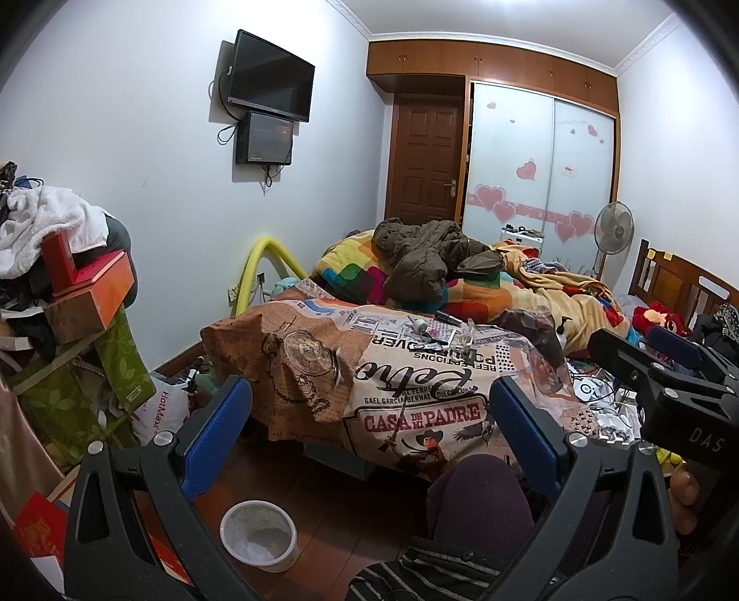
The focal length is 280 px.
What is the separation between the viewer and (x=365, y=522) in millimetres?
655

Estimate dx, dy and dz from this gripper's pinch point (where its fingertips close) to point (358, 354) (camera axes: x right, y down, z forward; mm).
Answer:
(-28, 102, 555)

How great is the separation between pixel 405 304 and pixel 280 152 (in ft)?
3.825

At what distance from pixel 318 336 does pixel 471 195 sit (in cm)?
220.1

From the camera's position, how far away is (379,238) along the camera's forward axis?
1212 millimetres

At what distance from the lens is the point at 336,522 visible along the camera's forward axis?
64.6cm

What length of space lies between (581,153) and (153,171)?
3104 millimetres

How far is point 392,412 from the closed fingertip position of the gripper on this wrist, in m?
0.501

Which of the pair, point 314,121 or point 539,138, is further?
point 539,138

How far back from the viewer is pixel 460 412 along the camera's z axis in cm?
56.3

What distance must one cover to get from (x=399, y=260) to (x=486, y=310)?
363 mm

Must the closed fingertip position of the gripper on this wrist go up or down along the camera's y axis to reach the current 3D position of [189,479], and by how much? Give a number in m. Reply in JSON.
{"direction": "down", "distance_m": 0.023}

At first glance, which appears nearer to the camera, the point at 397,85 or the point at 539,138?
the point at 539,138

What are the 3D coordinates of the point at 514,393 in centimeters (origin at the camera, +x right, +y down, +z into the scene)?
(5.7, 3.8, 9.8)

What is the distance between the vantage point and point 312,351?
2.165ft

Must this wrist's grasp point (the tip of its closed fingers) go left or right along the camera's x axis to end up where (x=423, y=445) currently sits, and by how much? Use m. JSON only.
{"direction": "right", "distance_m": 0.114}

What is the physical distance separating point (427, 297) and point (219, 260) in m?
1.079

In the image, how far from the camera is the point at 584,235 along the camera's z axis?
6.766 ft

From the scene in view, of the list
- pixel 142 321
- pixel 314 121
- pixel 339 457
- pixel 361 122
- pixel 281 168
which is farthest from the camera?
pixel 361 122

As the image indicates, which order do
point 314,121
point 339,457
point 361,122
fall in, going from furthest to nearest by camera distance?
point 361,122 → point 314,121 → point 339,457

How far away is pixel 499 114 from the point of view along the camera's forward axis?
1982 millimetres

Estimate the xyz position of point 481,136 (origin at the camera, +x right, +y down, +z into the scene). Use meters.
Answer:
(1.009, -1.461, 2.125)

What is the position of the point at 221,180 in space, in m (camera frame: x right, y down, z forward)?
(-0.752, -0.595, 1.211)

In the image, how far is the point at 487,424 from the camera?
1.732 feet

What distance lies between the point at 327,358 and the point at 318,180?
68.46 inches

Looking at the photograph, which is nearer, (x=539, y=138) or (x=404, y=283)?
(x=404, y=283)

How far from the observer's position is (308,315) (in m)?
0.819
